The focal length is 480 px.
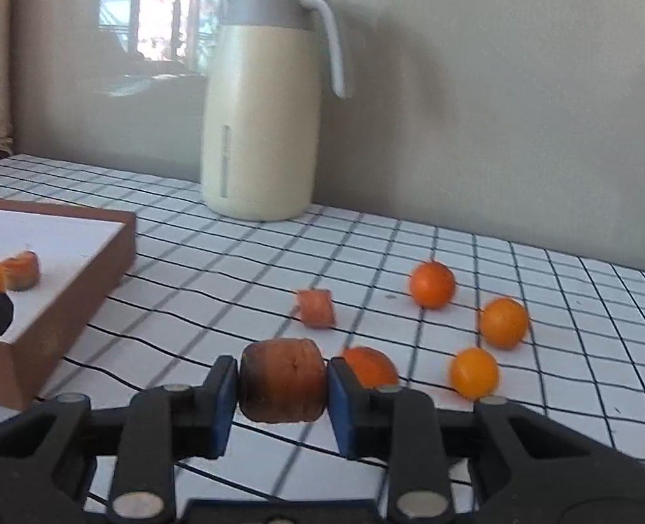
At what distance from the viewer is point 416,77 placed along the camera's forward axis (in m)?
0.573

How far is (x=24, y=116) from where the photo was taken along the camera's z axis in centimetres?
75.9

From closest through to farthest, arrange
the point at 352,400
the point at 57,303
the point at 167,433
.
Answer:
the point at 167,433 < the point at 352,400 < the point at 57,303

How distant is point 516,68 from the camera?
0.534 m

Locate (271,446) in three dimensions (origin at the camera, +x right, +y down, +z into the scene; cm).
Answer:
(-2.6, 9.7, 24.0)

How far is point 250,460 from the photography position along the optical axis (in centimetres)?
22.8

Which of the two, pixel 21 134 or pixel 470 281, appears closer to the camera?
pixel 470 281

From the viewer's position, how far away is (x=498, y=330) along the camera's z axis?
0.339 m

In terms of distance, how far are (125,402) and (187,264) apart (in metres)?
0.191

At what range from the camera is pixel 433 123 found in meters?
0.588

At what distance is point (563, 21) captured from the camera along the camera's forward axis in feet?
1.618

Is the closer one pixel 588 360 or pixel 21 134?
pixel 588 360

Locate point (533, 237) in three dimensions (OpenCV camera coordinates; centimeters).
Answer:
(28.0, -3.1, 59.8)

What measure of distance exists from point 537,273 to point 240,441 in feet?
1.254

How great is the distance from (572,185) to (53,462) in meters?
0.632

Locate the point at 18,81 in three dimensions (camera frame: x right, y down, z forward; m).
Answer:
(-0.570, -0.344, 0.737)

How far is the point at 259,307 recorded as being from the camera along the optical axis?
14.62 inches

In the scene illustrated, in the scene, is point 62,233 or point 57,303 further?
point 62,233

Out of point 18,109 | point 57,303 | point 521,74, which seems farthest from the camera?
point 18,109

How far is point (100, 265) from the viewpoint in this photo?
0.327 m

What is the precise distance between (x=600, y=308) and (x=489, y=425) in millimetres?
431

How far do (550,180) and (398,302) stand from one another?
31.4 centimetres

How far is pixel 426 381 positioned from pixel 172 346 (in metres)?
0.170
